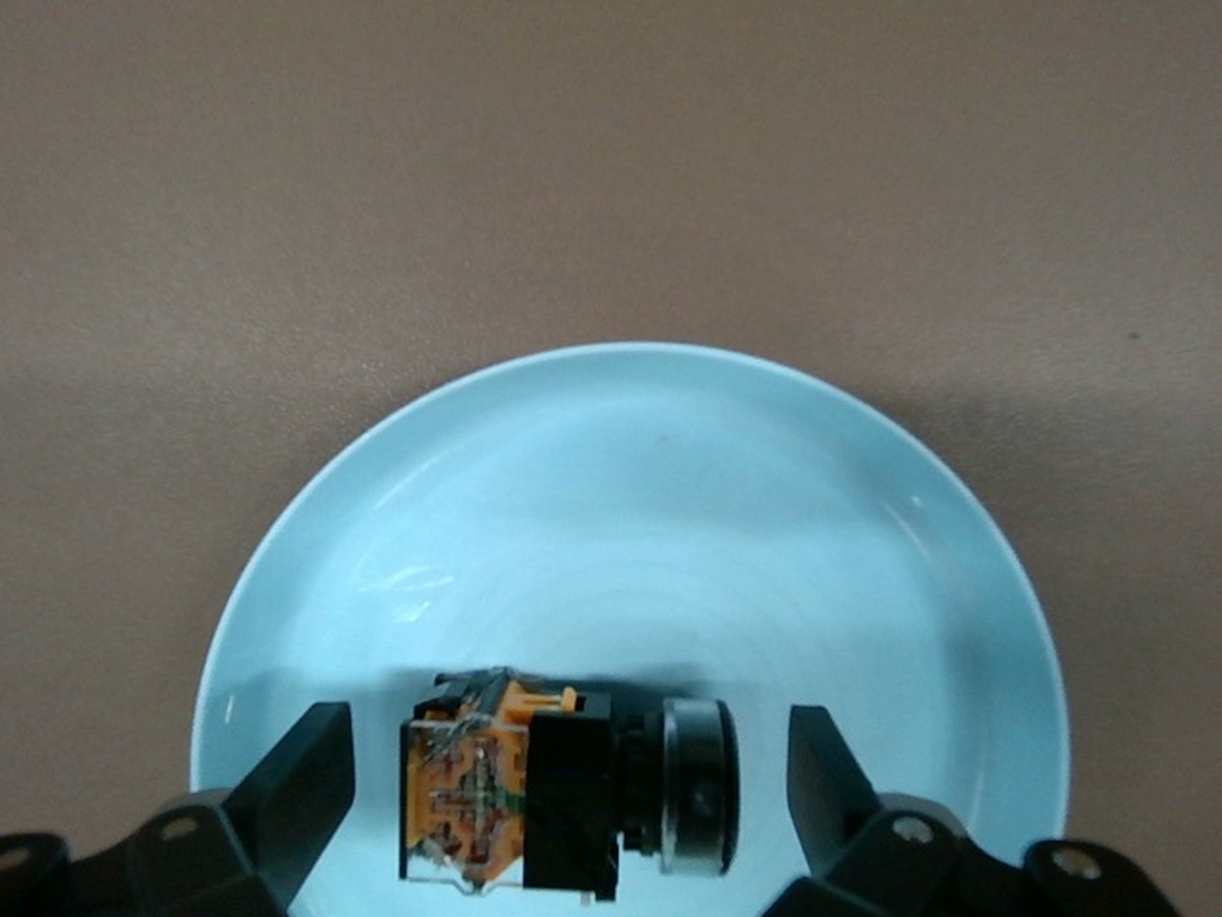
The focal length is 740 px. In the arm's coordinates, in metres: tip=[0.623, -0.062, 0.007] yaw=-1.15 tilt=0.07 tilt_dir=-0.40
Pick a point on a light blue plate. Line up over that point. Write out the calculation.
Light blue plate: at (690, 520)
Going straight down, the gripper lands at: (570, 746)
Offset right in the image ≈ 0.027 m
Offset up in the image ≈ 0.049 m
Image right, in the arm's axes = (cos(yaw), sin(yaw)) = (cos(-1.15), sin(-1.15)) = (0.408, -0.913)
Image up, in the arm's axes = (-sin(yaw), cos(yaw)) = (0.913, 0.408)
Move = offset right · image right + offset up · image up = 0.027 · (0.408, -0.913) + 0.049 · (0.913, 0.408) = (0.056, -0.005) m
New position = tip + move = (0.623, -0.062) + (0.056, -0.005) = (0.679, -0.067) m
Distance to move = √(0.056² + (-0.005)²) = 0.056 m
Lined up before the move (within 0.02 m)? 0.056 ≥ 0.02, so no
